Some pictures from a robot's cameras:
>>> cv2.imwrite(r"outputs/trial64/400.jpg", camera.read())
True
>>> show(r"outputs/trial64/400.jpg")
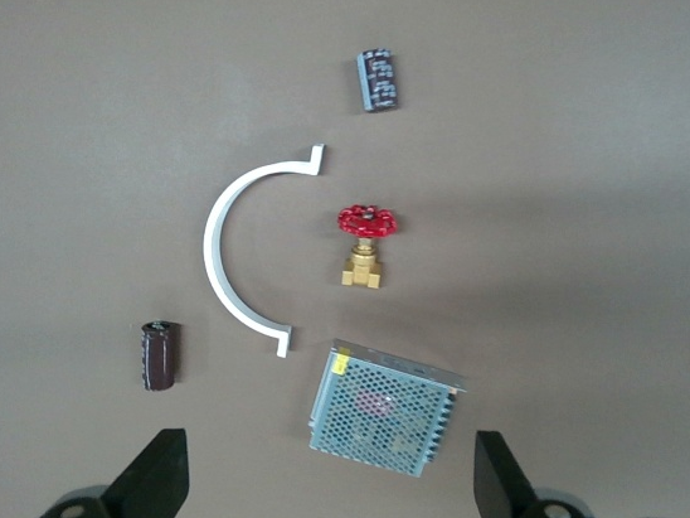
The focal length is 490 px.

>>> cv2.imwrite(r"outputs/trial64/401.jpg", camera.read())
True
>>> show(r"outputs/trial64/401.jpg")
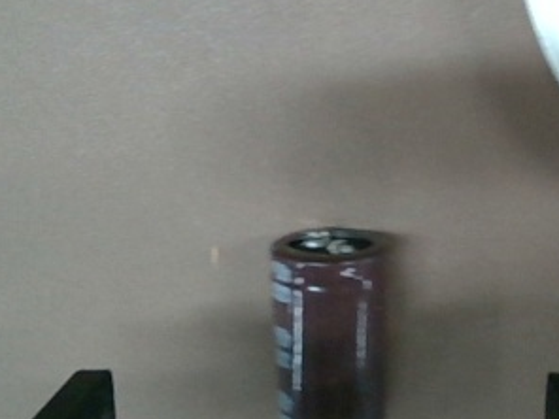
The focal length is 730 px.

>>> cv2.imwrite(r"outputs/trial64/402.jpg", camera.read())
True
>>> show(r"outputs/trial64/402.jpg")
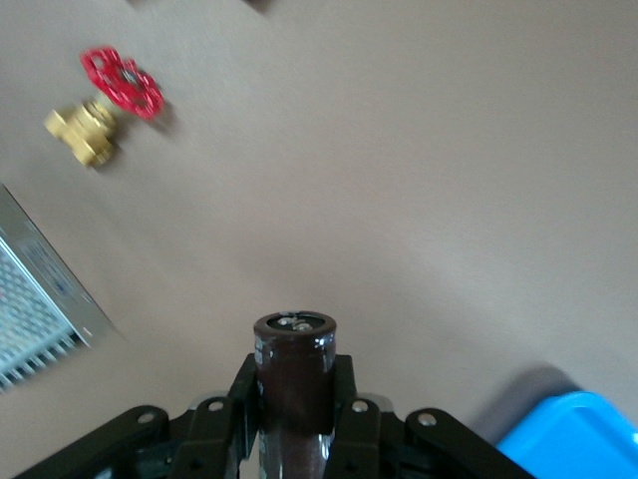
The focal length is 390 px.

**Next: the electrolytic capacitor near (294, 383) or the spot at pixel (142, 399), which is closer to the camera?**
The electrolytic capacitor near (294, 383).

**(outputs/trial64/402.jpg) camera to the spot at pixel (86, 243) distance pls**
Approximately 29.1 centimeters.

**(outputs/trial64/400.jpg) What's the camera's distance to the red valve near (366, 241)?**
Approximately 43.5 centimeters.

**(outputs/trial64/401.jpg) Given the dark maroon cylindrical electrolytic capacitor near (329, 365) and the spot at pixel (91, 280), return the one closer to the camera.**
The dark maroon cylindrical electrolytic capacitor near (329, 365).

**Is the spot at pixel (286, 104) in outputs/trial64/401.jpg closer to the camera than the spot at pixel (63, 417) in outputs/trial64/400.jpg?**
Yes.

